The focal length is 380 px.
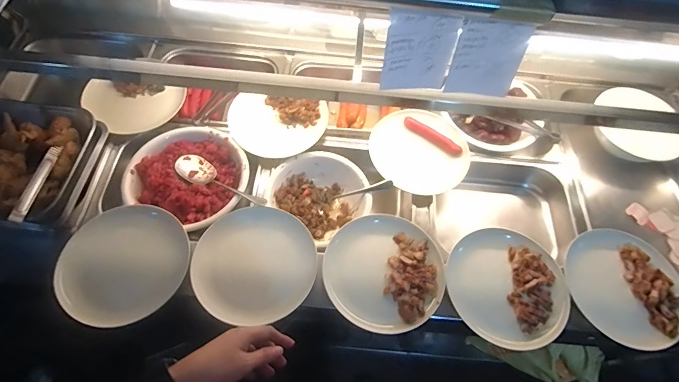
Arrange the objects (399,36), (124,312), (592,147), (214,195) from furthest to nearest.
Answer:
1. (592,147)
2. (214,195)
3. (124,312)
4. (399,36)

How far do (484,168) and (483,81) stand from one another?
0.434 meters

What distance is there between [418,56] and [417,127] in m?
0.397

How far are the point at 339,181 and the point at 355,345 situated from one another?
70.9cm

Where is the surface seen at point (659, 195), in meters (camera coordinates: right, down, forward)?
(0.780, 0.012, 0.936)

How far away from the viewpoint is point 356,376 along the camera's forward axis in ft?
4.304

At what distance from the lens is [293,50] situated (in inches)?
40.54

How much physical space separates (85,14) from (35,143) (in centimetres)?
45.5

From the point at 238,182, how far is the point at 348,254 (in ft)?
0.912

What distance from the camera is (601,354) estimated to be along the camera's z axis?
112.4 cm

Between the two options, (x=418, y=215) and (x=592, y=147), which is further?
(x=592, y=147)

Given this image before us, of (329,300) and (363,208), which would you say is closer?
(329,300)

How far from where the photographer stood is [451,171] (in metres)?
0.840

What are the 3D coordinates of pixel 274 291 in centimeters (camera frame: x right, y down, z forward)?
(-12.0, 18.6, 71.3)

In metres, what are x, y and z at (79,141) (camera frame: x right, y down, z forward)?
(-0.523, -0.100, 0.774)

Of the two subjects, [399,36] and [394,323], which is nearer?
[399,36]

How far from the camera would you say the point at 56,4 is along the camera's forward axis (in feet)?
3.178

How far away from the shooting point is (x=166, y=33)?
102.9 centimetres

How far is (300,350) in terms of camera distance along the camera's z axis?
1.059 meters

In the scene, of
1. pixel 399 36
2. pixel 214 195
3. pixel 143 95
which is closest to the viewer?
pixel 399 36

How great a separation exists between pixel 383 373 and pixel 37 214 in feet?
3.571

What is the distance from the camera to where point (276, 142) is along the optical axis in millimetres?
866

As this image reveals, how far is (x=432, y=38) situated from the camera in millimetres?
475
